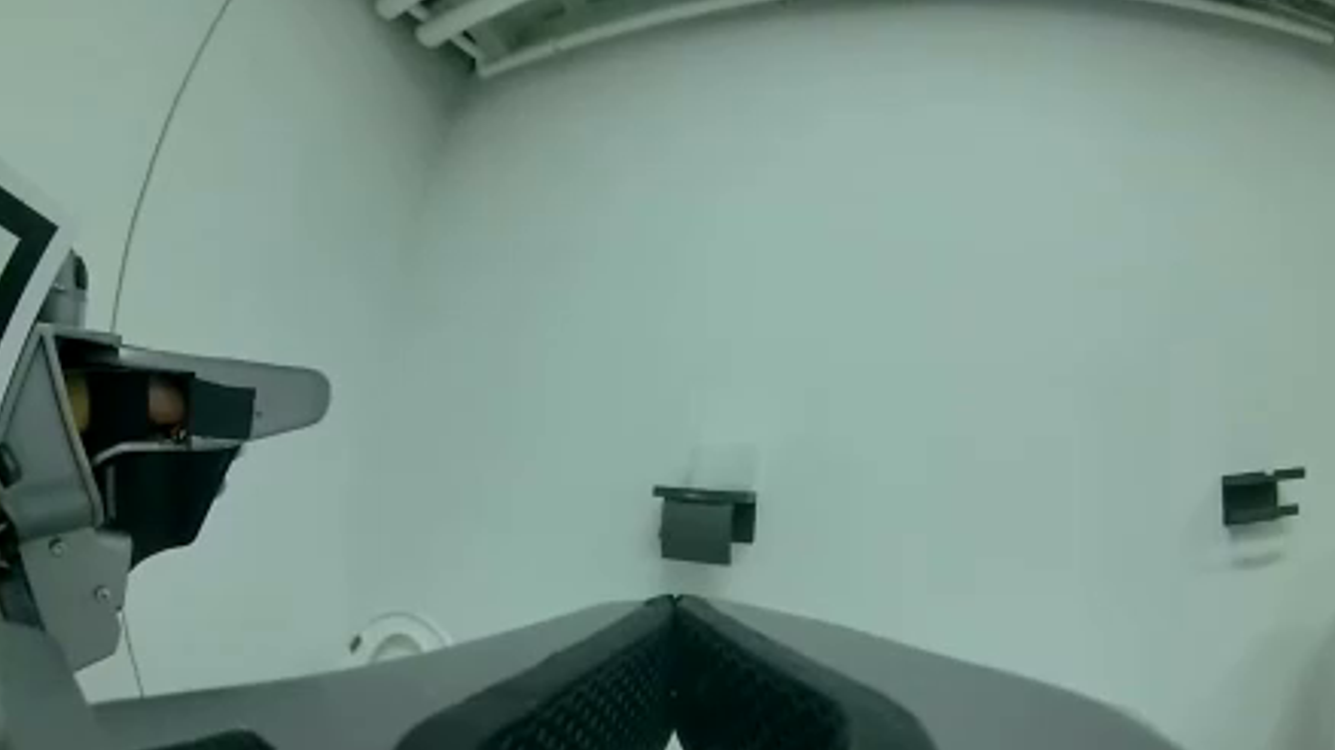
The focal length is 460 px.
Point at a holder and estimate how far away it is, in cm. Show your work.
Position in the image: (702, 516)
Edge pixels: (661, 523), (755, 528)
Apparent size = √((755 − 661)² + (528 − 523)²) = 94 px
Real size ≈ 17.1 cm
Depth = focal length × real size / apparent size = 460 × 17.1 / 94 = 83.7 cm
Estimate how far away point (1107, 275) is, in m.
0.735
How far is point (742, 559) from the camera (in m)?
0.829
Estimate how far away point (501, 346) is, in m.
1.131
